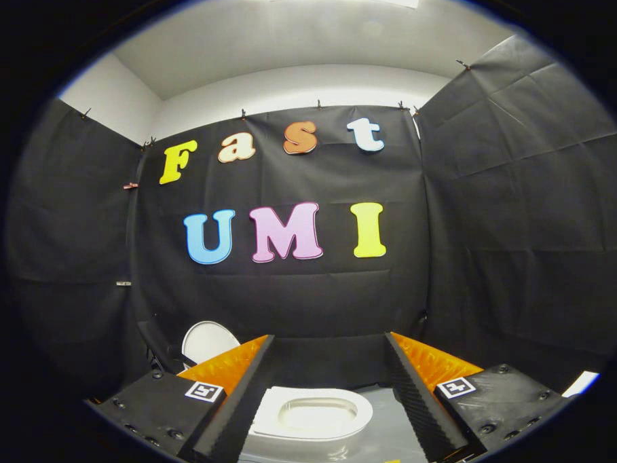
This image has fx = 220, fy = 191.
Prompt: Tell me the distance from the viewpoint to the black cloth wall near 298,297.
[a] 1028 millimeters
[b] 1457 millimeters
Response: a

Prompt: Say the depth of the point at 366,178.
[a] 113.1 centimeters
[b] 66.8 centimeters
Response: a

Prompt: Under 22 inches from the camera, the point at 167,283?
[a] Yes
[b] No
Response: b

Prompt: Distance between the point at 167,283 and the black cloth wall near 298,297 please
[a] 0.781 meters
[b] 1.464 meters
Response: a

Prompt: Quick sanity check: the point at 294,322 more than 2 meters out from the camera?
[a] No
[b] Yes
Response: a

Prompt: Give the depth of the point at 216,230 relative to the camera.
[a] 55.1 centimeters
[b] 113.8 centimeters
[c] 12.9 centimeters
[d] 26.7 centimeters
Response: b

